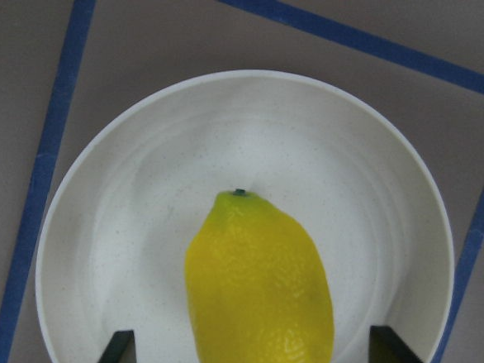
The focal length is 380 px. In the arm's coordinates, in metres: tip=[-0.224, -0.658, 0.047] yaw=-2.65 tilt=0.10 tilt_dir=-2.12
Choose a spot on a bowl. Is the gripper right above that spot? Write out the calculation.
Bowl: pixel (284, 136)
Where the gripper would land: (249, 336)
Offset right in the image ~ 0.024 m
Offset up in the image ~ 0.086 m
Image right, in the arm's axes = (cos(yaw), sin(yaw)) = (cos(-2.65), sin(-2.65)) = (-0.882, -0.472)
Image up, in the arm's axes = (-sin(yaw), cos(yaw)) = (0.472, -0.882)
Move = offset right * image right + offset up * image up = 0.024 * (-0.882, -0.472) + 0.086 * (0.472, -0.882) = (0.019, -0.087) m
New position = tip + move = (-0.224, -0.658) + (0.019, -0.087) = (-0.205, -0.745) m
Distance to move = sqrt(0.019**2 + (-0.087)**2) = 0.089 m
Lined up (within 0.02 m)? 0.089 >= 0.02, so no
